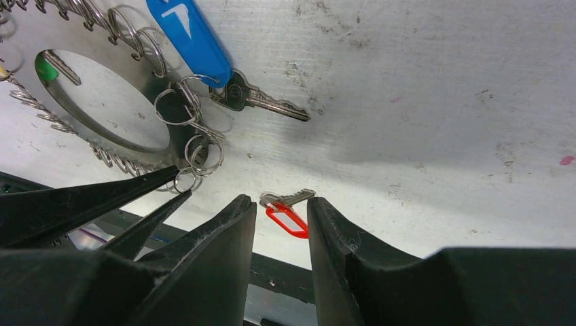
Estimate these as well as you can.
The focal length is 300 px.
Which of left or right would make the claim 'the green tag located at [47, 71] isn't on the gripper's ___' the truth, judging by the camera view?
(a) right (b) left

a

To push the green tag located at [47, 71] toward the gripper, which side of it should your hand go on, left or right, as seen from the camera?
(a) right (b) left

b

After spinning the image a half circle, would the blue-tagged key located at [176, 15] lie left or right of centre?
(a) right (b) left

a

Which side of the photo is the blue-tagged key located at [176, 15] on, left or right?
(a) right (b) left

b

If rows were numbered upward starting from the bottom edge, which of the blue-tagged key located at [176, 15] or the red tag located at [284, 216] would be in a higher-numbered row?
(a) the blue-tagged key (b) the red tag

a

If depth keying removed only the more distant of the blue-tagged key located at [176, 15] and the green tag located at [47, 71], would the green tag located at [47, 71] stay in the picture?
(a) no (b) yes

a

